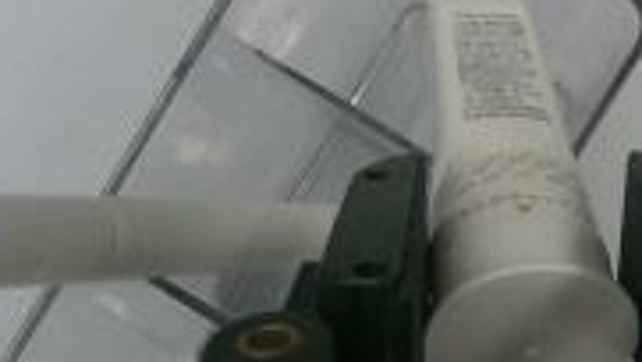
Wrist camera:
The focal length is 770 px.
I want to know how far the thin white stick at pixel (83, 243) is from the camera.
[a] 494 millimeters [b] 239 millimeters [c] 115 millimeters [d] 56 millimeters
c
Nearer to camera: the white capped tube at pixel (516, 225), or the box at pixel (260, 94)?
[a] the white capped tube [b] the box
a
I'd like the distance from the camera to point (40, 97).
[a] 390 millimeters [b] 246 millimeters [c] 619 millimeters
b
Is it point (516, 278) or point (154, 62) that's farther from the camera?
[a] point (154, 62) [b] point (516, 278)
a
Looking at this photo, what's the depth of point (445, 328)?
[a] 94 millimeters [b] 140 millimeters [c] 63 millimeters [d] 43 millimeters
a
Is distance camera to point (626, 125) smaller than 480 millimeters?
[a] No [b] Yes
b
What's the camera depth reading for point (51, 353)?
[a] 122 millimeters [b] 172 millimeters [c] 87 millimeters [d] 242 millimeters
d
